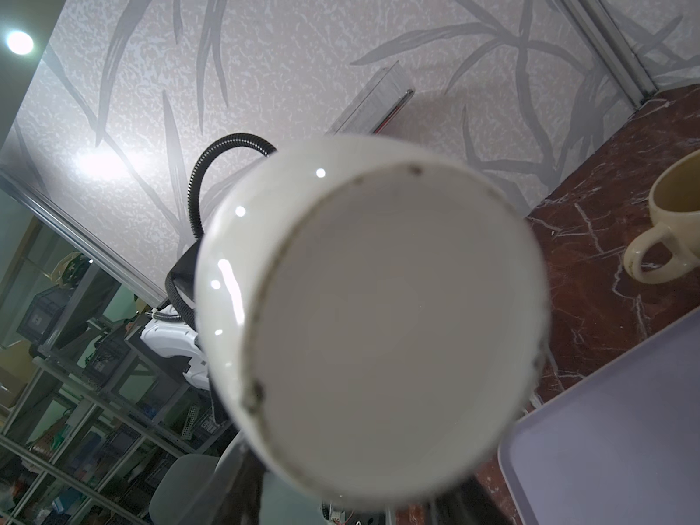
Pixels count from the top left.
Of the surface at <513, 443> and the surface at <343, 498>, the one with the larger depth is the surface at <513, 443>.
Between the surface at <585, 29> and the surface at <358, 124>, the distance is forty-five centimetres.
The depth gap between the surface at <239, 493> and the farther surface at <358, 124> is fifty-one centimetres.
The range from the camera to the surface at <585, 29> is fifty-seven centimetres.
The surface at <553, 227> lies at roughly fifty-two centimetres from the camera.
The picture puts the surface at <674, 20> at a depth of forty-nine centimetres.
